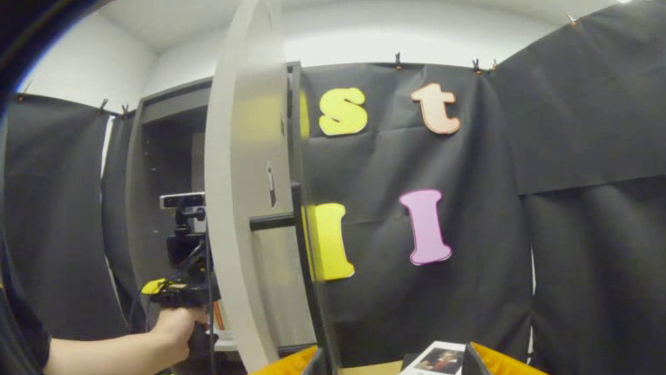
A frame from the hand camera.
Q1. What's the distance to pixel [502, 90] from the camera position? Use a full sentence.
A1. In camera coordinates, pixel [502, 90] has a depth of 0.966 meters.

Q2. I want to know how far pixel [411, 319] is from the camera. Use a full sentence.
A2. Pixel [411, 319] is at a depth of 0.857 meters.

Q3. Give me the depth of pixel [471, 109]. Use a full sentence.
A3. Pixel [471, 109] appears at a camera distance of 1.015 meters.

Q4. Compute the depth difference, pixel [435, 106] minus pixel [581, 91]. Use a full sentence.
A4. In this image, pixel [435, 106] is behind pixel [581, 91] by roughly 0.442 meters.

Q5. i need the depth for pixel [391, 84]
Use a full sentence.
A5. Measured from the camera, pixel [391, 84] is 1.085 meters away.

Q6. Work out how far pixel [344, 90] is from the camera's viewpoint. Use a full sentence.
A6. Looking through the camera, pixel [344, 90] is about 1.074 meters away.

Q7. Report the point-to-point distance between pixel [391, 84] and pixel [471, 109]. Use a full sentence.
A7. The direct distance between pixel [391, 84] and pixel [471, 109] works out to 0.333 meters.

